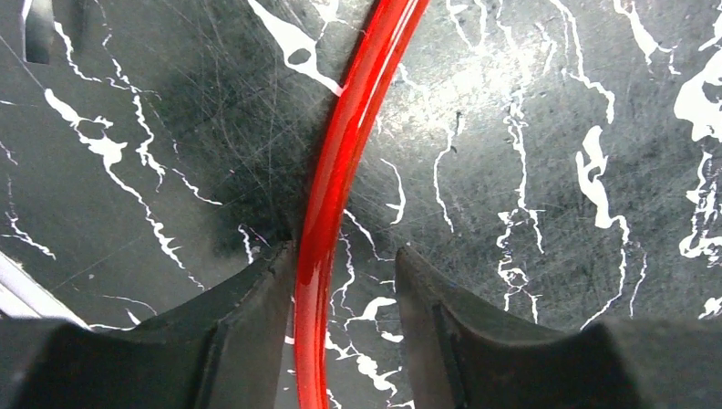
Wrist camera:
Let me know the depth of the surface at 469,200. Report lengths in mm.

160mm.

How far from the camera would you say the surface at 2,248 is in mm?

125mm.

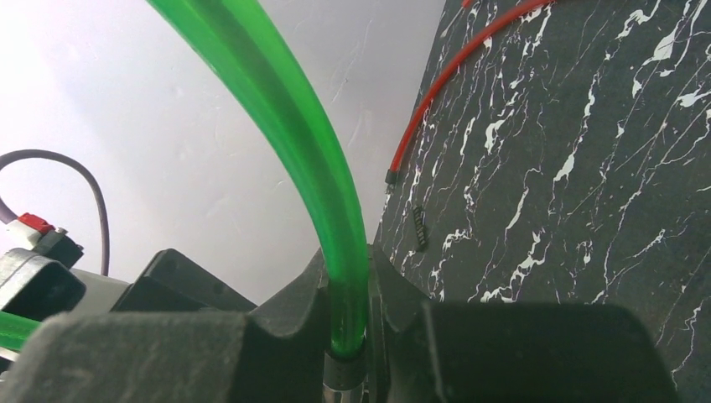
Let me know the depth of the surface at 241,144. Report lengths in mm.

686mm.

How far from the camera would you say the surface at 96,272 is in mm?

708mm.

